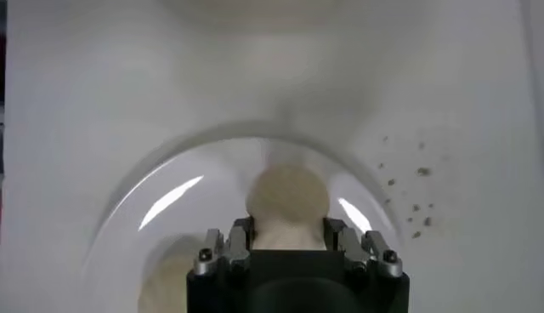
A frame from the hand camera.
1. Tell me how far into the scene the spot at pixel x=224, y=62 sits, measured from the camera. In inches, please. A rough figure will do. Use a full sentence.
The z-distance from the camera to the spot at pixel x=224, y=62 is 13 in.
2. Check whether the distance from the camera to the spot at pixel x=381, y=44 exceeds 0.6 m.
no
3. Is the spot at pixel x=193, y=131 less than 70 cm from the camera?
yes
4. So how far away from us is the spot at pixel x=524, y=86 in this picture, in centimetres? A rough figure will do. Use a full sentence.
Looking through the camera, the spot at pixel x=524, y=86 is about 35 cm away.
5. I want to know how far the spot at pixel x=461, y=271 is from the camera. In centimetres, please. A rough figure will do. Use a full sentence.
The camera is separated from the spot at pixel x=461, y=271 by 33 cm.
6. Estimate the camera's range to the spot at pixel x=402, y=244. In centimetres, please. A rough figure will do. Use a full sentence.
From the viewpoint of this photo, the spot at pixel x=402, y=244 is 33 cm away.
